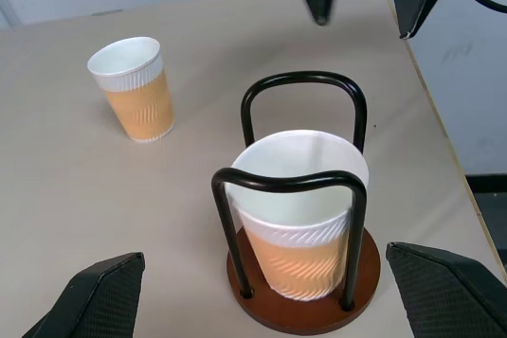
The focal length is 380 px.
Query: I need to know whether the tan-yellow paper cup is too wide for fingers that open to 3 centimetres. Is it?
(a) No
(b) Yes
Result: b
Query: is the tan-yellow paper cup down or up from the holder located at <282, 314> in the photo? choose one
(a) down
(b) up
Result: b
Query: Give the horizontal direction the tan-yellow paper cup has to move in to be centred in the image.
(a) right
(b) left
Result: a
Query: If the holder located at <282, 314> stays put, which way does the tan-yellow paper cup go to reach it, right or left?
(a) left
(b) right
Result: b
